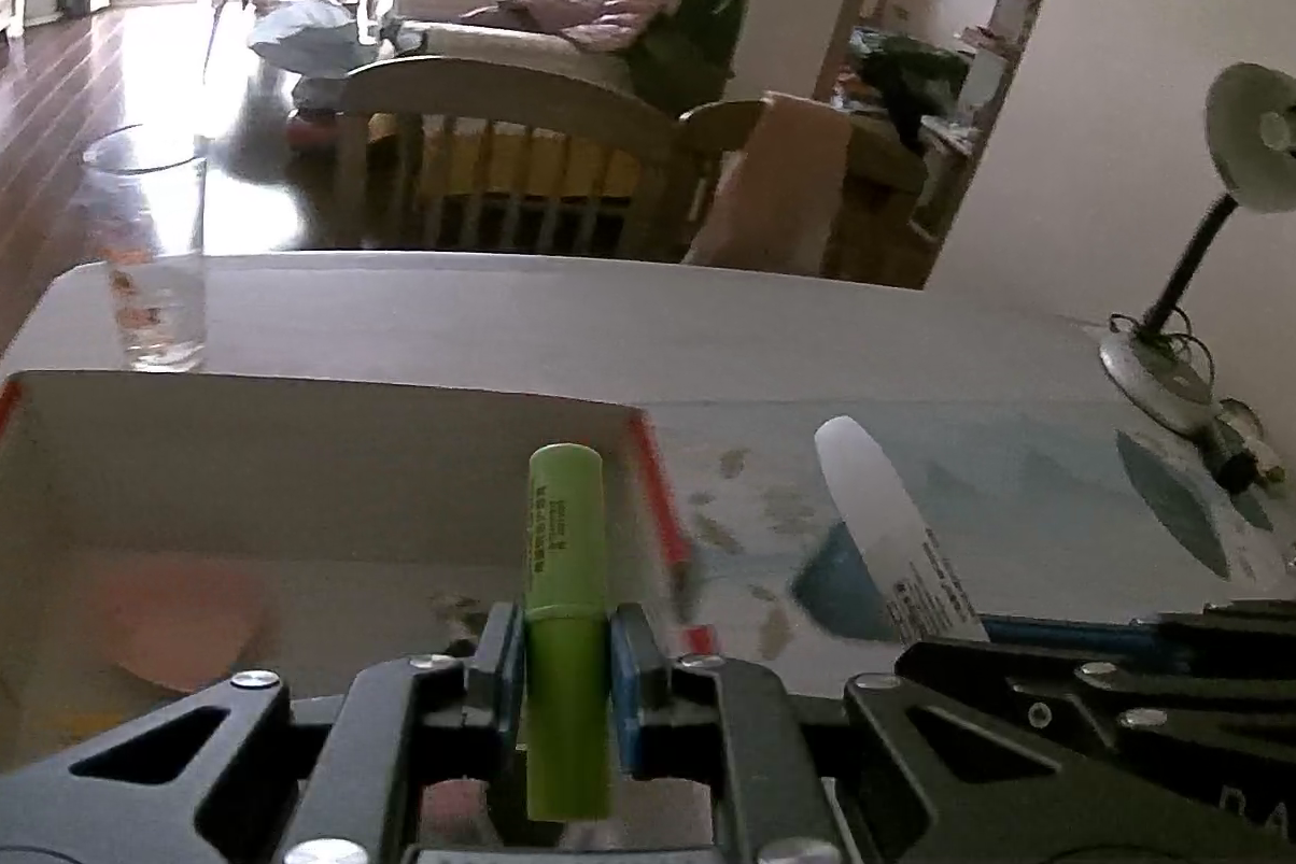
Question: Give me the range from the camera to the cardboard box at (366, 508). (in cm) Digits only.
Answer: 37

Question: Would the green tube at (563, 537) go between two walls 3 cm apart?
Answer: yes

